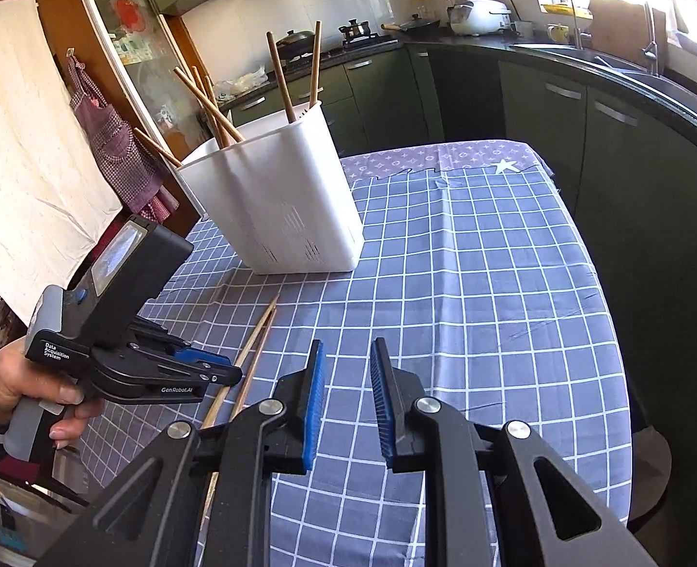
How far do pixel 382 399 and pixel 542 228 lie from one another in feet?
0.881

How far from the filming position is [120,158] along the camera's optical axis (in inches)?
36.61

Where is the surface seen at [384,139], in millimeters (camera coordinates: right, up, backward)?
(237, 924, -1763)

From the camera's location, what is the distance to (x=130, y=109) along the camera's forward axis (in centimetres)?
83.5

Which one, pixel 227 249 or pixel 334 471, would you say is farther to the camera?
pixel 227 249

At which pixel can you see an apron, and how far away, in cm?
(114, 152), 89.8 cm

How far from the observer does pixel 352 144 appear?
1758mm

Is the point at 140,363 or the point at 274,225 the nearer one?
the point at 140,363

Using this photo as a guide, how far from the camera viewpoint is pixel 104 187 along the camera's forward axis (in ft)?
3.067

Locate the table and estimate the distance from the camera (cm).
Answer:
[491,274], 24.3 cm

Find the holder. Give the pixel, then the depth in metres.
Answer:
[288, 200], 0.237 metres

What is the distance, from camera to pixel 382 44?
1.314 m

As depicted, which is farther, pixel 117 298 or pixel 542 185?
pixel 542 185

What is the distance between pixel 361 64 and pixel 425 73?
1.199 feet

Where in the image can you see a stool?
[651, 472]

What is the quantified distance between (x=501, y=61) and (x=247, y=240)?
98.4 cm

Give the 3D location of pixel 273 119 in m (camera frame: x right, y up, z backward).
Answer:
(-0.068, 0.151, -0.238)

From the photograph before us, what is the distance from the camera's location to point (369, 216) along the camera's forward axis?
0.353m

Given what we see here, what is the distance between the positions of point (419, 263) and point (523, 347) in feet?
0.413

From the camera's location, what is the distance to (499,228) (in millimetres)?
275

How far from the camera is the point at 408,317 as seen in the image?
0.244 meters
